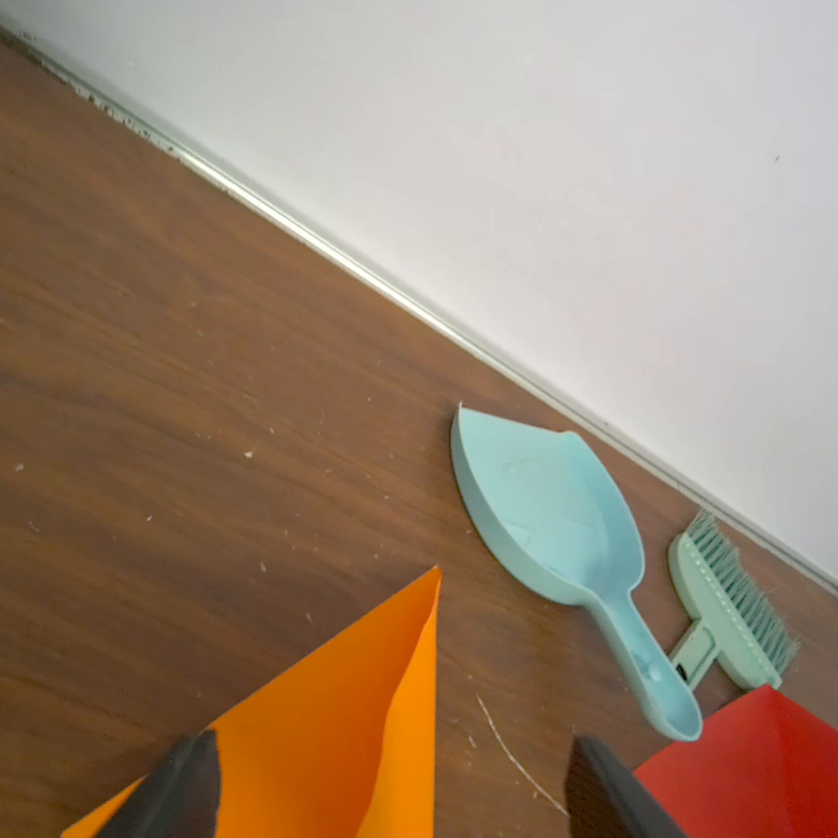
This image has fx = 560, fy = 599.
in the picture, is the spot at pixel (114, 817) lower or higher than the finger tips lower
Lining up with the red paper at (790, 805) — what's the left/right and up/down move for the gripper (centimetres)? right 25.0 cm and down 26.1 cm
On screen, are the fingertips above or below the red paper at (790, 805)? above
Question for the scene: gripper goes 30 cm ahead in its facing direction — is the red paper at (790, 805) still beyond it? nope
